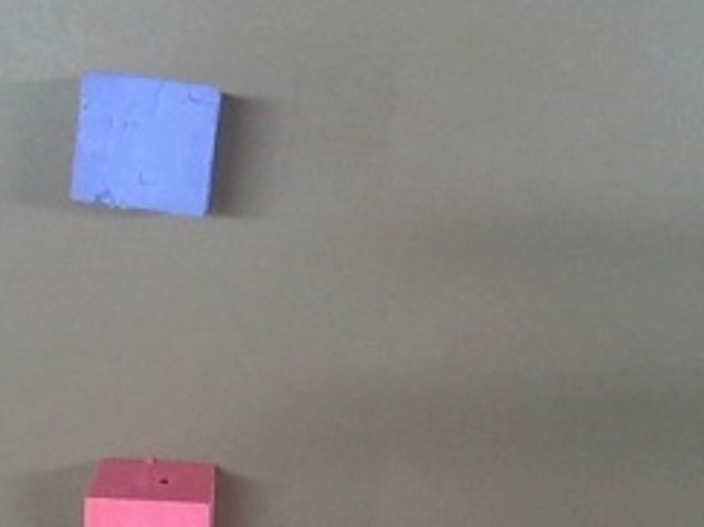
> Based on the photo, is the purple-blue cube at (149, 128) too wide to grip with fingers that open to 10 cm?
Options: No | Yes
No
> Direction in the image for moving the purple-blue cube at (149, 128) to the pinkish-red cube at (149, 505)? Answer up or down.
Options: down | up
down
